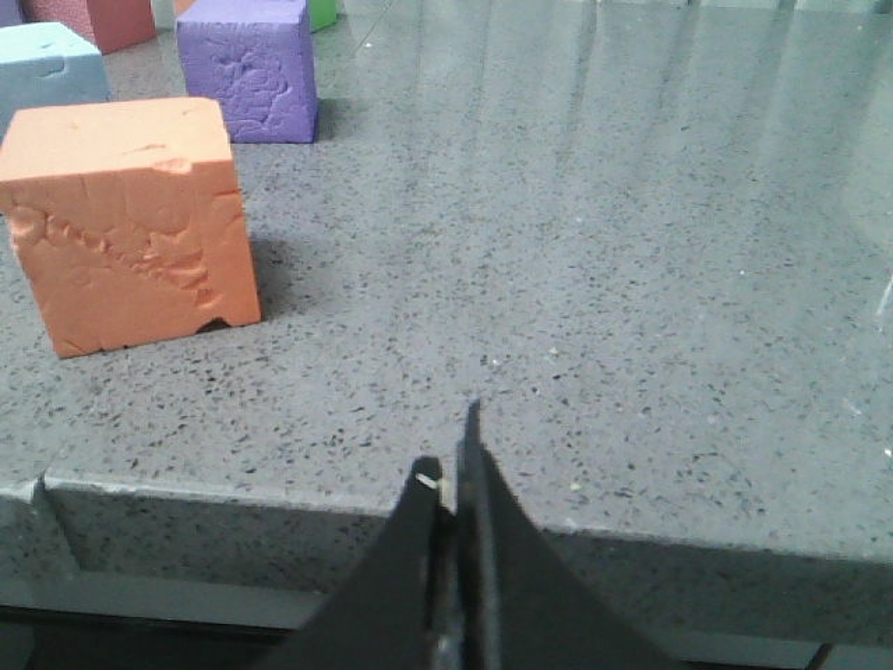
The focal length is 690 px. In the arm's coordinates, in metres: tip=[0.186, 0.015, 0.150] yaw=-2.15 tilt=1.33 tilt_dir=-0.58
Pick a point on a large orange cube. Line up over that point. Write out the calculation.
Large orange cube: at (122, 198)
Going straight down, the gripper lands at: (460, 657)
Gap right in the image ≈ -0.093 m
Gap up in the image ≈ 0.102 m
Image right, in the arm's axes = (cos(yaw), sin(yaw)) = (cos(-2.15), sin(-2.15)) = (-0.547, -0.837)
Image up, in the arm's axes = (-sin(yaw), cos(yaw)) = (0.837, -0.547)
Move = gap right · image right + gap up · image up = -0.093 · (-0.547, -0.837) + 0.102 · (0.837, -0.547) = (0.136, 0.022) m
Target = tip + move = (0.186, 0.015) + (0.136, 0.022) = (0.322, 0.037) m
Distance to move = √(0.136² + 0.022²) = 0.138 m
Already lined up (within 0.02 m)? 0.138 ≥ 0.02, so no
